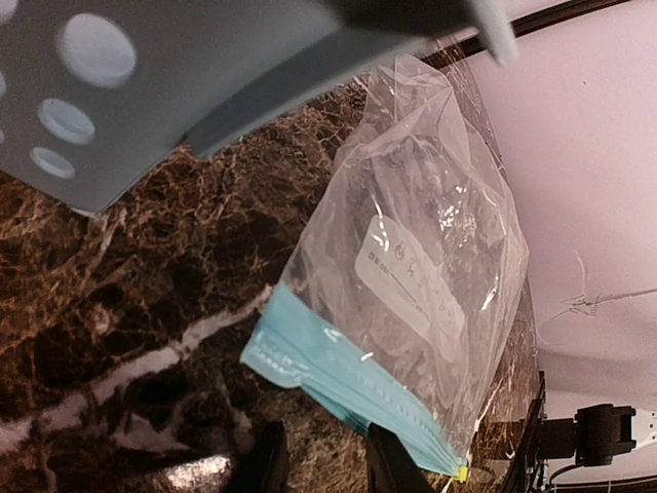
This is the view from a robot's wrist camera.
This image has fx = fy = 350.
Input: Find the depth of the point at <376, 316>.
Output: About 14.6 centimeters.
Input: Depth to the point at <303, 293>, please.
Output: The depth is 11.7 centimeters.
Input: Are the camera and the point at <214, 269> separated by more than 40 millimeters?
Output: Yes.
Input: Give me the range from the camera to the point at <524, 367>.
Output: Its depth is about 40.6 centimeters.
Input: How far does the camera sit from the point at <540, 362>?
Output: 59.7 centimeters, roughly.
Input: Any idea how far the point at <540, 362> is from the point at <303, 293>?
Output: They're about 69.7 centimeters apart.
